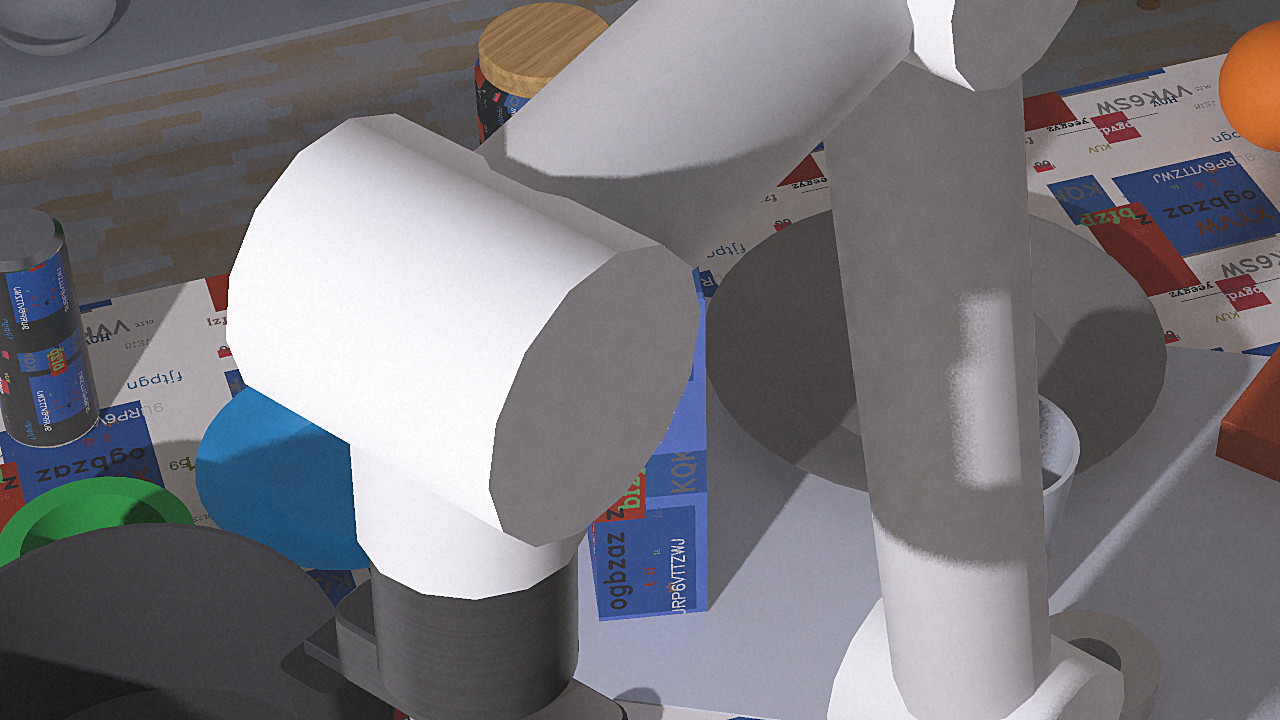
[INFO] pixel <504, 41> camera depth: 1.55 m
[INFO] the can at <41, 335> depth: 1.48 m
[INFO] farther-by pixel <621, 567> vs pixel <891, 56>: 0.59 m
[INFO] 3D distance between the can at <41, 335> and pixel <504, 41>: 0.30 m
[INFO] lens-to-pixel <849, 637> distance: 1.42 m
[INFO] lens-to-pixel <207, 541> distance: 1.33 m
